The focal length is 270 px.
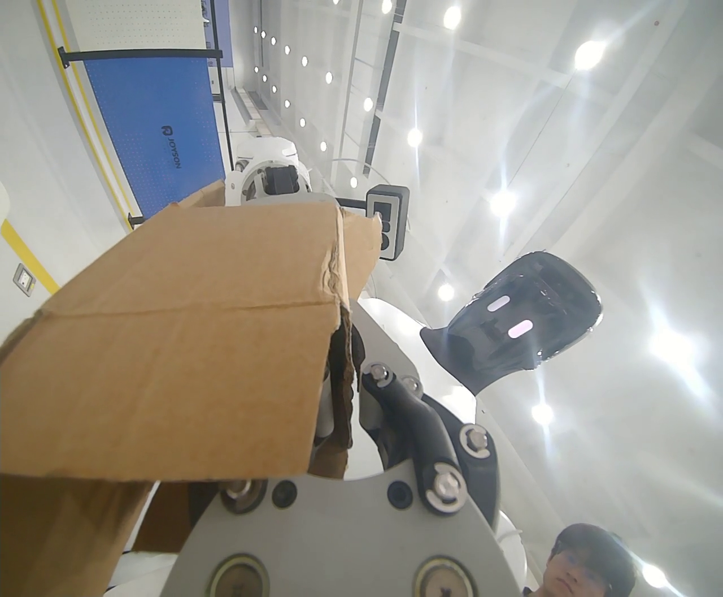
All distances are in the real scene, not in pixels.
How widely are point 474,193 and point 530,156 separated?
0.858 metres

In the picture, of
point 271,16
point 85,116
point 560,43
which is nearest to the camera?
point 85,116

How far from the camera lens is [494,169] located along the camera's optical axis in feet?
12.635

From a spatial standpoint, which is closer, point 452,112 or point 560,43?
point 560,43

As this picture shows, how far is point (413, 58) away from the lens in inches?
165.46

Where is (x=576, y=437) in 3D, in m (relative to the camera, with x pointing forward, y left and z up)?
(2.886, -2.619, -1.524)

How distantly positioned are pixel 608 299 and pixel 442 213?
274.9cm

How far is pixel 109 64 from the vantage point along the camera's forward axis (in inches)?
71.77

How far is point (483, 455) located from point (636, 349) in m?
3.506

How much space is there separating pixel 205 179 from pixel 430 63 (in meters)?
3.948

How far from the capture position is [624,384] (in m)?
2.434

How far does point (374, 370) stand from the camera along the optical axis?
0.090 m

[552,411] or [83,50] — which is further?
[552,411]

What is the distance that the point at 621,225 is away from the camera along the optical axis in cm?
242.7

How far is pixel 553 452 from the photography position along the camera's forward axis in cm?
311.9

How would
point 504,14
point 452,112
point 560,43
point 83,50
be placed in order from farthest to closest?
point 452,112 > point 504,14 > point 560,43 > point 83,50

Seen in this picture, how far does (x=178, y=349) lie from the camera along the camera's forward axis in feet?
0.209

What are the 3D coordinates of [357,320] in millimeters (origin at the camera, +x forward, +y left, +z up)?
(113, -5, -7)

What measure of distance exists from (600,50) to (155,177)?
483.9 cm

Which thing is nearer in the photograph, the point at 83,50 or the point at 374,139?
the point at 83,50

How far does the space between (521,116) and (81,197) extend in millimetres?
4849

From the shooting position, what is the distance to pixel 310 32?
5.336 m

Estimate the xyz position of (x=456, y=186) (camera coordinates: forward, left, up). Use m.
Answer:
(4.331, -1.796, 1.885)
